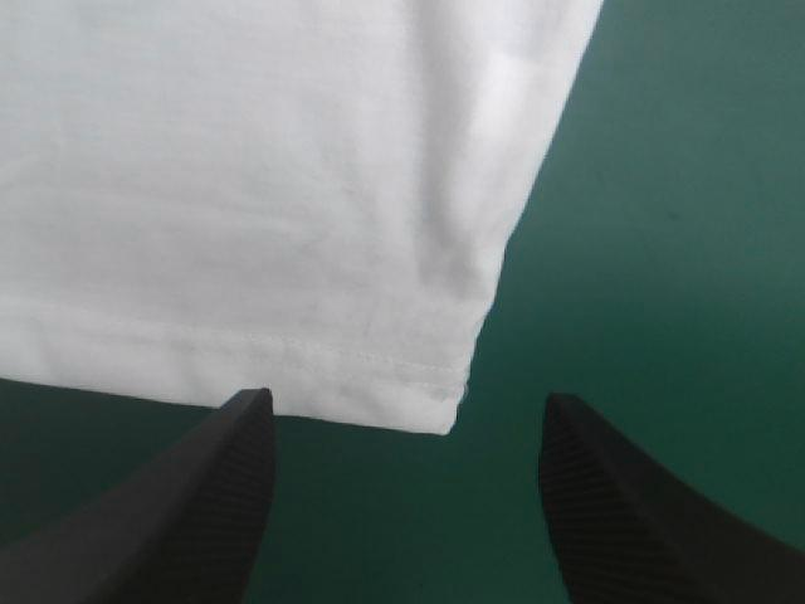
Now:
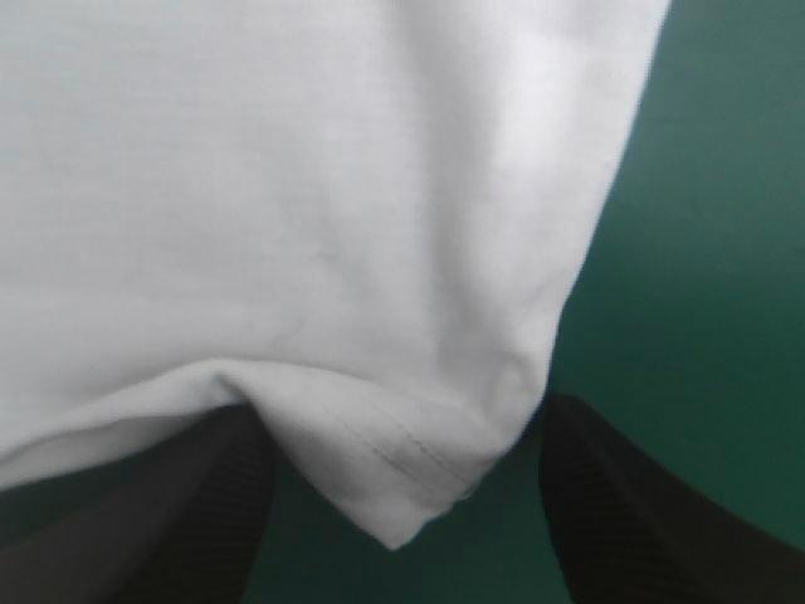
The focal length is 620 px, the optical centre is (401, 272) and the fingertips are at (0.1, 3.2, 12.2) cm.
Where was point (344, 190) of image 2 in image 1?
[366, 145]
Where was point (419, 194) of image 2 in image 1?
[418, 152]
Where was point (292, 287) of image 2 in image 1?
[321, 211]
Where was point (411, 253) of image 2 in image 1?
[407, 194]
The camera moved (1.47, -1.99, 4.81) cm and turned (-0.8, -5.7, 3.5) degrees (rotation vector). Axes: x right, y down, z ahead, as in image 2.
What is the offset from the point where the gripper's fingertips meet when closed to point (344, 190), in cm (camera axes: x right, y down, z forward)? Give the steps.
Match in image 1: (366, 145)
Lens distortion: small
With the camera's turn undone = (366, 145) rotated by (0.8, 5.7, -3.5) degrees = (420, 137)
Shift in x = 420 - 344 = 76 px
Pixels from centre = 420 - 401 = 19 px
Depth = (focal length * move right - pixels from centre * move ahead) / shift = (620 * 1.47 - 19 * 4.81) / 76 = (911.4 - 91.39) / 76 = 820.01 / 76 = 10.8 cm
Right of the camera = (x - centre x) * depth / focal length = (344 - 401) * 10.8 / 620 = -1.0 cm
Down from the camera = (y - centre y) * depth / focal length = (190 - 272) * 10.8 / 620 = -1.4 cm
Offset = (right, down, depth) - fingertips = (-1.0, -1.4, 10.8) - (0.1, 3.2, 12.2) = (-1.1, -4.6, -1.4) cm
Between the fingers? no
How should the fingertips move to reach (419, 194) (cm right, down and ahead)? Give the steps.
Match in image 1: (418, 152)
Lens distortion: small
With the camera's turn undone = (418, 152) rotated by (0.8, 5.7, -3.5) degrees = (472, 139)
Shift in y = 139 - 194 = -55 px
Pixels from centre = 139 - 272 = -133 px
Depth = (focal length * move down - pixels from centre * move ahead) / shift = (620 * (-1.99) - (-133) * 4.81) / (-55) = (-1233.8 - (-639.73)) / (-55) = -594.07 / (-55) = 10.8 cm
Right of the camera = (x - centre x) * depth / focal length = (419 - 401) * 10.8 / 620 = 0.3 cm
Down from the camera = (y - centre y) * depth / focal length = (194 - 272) * 10.8 / 620 = -1.4 cm
Offset = (right, down, depth) - fingertips = (0.3, -1.4, 10.8) - (0.1, 3.2, 12.2) = (0.2, -4.6, -1.4) cm
Between the fingers? no
